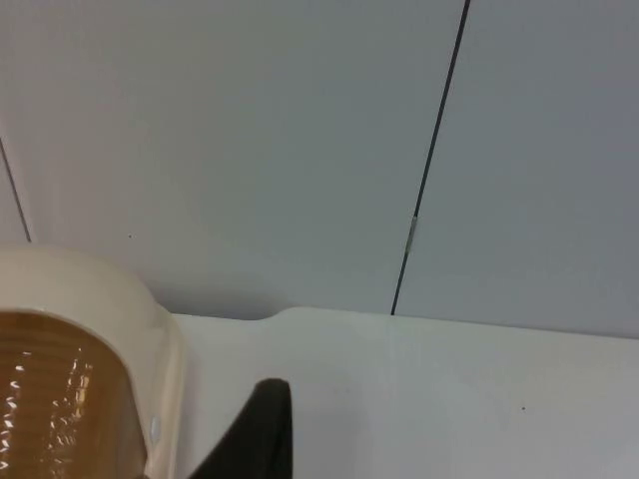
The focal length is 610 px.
<question>Has the amber lid at <50, 400> got more than 70 cm of space between it and the camera? Reply YES or NO.</question>
<answer>NO</answer>
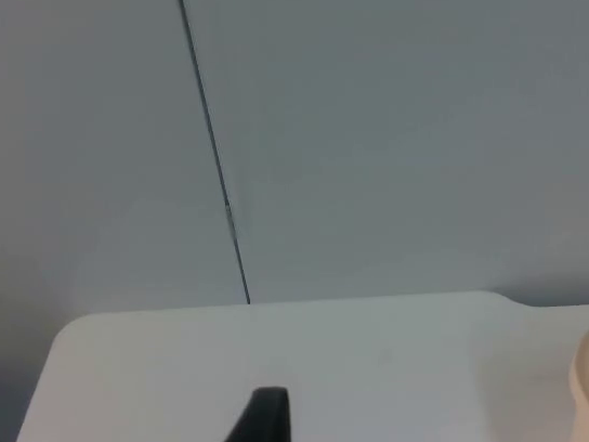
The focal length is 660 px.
<question>Has the spot at <309, 33> got more than 40 cm of space between it and the camera? Reply YES or NO.</question>
<answer>YES</answer>
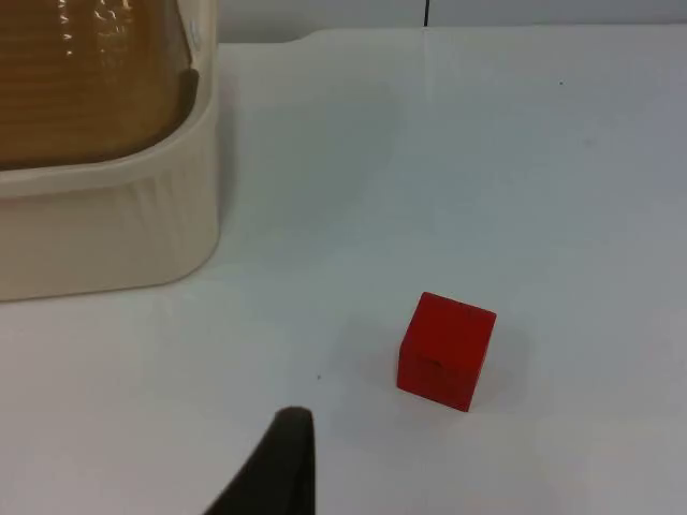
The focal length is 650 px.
<question>Has the red block at <446, 352> got more than 16 cm of space between it and the camera? Reply YES or NO.</question>
<answer>YES</answer>
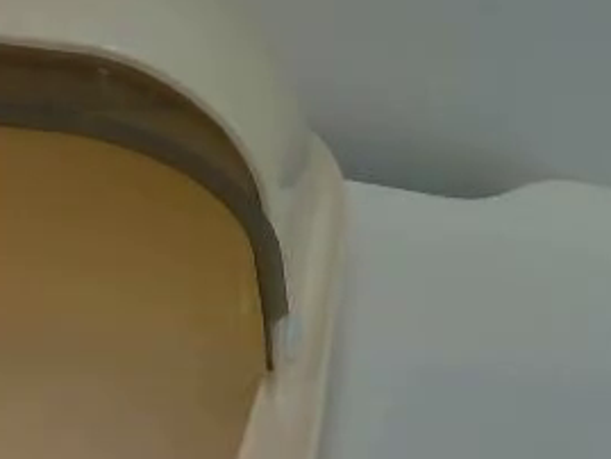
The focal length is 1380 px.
<question>Has the raised lid at <60, 21> got more than 20 cm of space between it and the camera? Reply YES or NO.</question>
<answer>YES</answer>
